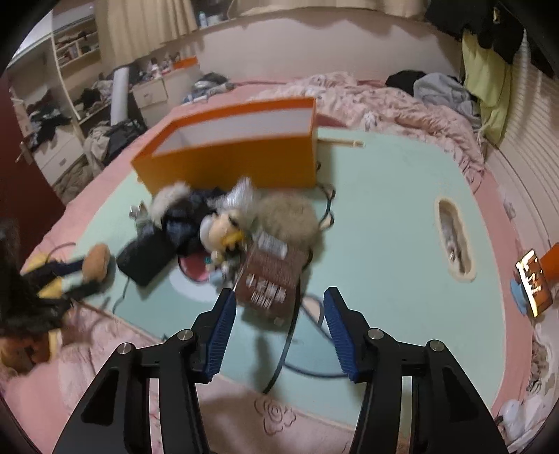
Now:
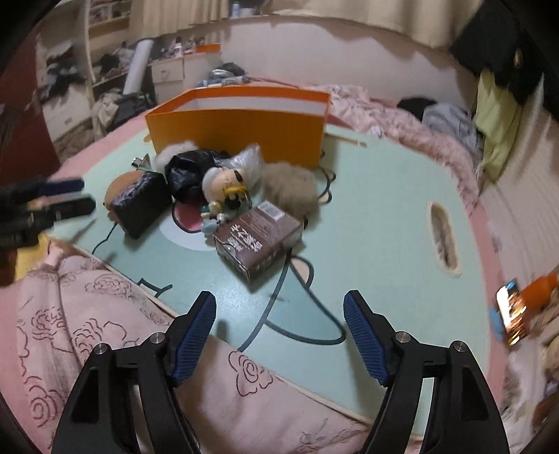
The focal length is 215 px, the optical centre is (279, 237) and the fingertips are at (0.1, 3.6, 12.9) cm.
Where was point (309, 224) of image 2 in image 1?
[314, 255]
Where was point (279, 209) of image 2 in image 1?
[281, 243]
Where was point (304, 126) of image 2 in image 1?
[291, 148]
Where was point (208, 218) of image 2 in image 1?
[213, 269]
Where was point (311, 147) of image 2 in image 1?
[303, 168]
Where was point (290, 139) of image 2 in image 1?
[281, 163]
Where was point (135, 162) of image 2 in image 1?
[133, 212]
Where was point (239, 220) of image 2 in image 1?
[244, 265]
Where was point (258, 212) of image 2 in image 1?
[261, 253]
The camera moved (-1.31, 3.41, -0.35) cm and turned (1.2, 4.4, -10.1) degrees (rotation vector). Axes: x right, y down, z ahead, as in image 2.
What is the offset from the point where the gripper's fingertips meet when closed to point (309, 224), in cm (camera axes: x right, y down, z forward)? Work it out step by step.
Match in image 1: (314, 255)
Lens distortion: small
Without the rotation = (314, 255) rotated by (-1.2, -4.4, 10.1) degrees = (293, 264)
Shift in y = 264 - 224 = 40 px
Pixels from centre = 264 - 237 = 27 px
Depth = (focal length * move down - pixels from centre * move ahead) / shift = (215 * 3.41 - 27 * (-0.35)) / 40 = (733.15 - (-9.45)) / 40 = 742.6 / 40 = 18.6 cm
Right of the camera = (x - centre x) * depth / focal length = (309 - 279) * 18.6 / 215 = 2.6 cm
Down from the camera = (y - centre y) * depth / focal length = (224 - 237) * 18.6 / 215 = -1.1 cm
Offset = (right, down, depth) - fingertips = (2.6, -1.1, 18.6) - (0.1, 3.6, 12.9) = (2.5, -4.7, 5.7) cm
Between the fingers? no
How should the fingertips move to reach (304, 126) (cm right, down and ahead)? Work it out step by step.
Match in image 1: (291, 148)
Lens distortion: too large to triangulate
Estimated depth: about 19.7 cm
Right of the camera: about 2.5 cm
Down from the camera: about -11.2 cm
Offset = (right, down, depth) - fingertips = (2.5, -11.2, 19.7) - (0.1, 3.6, 12.9) = (2.4, -14.8, 6.8) cm
Between the fingers? no
